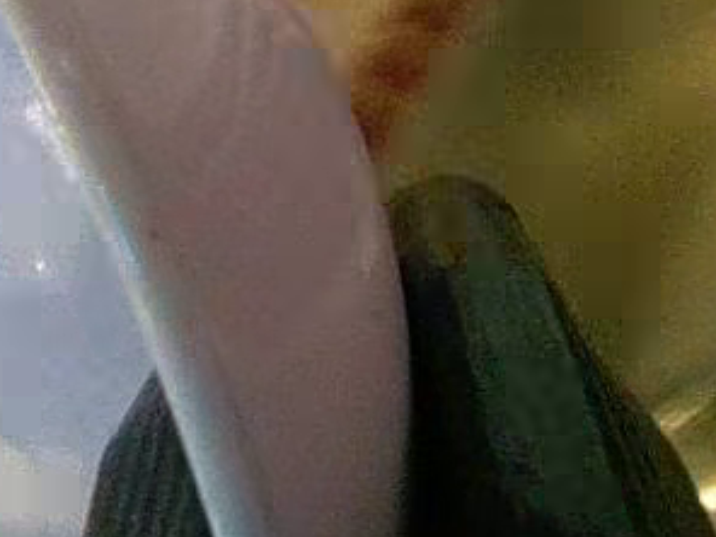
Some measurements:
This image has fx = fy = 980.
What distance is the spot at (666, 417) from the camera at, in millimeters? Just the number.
300
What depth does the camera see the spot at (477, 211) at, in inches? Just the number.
3.1
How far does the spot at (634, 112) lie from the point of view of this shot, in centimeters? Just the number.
29.2
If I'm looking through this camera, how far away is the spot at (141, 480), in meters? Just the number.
0.063
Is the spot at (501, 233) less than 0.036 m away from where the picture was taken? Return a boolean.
False
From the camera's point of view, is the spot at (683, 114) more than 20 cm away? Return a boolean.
True
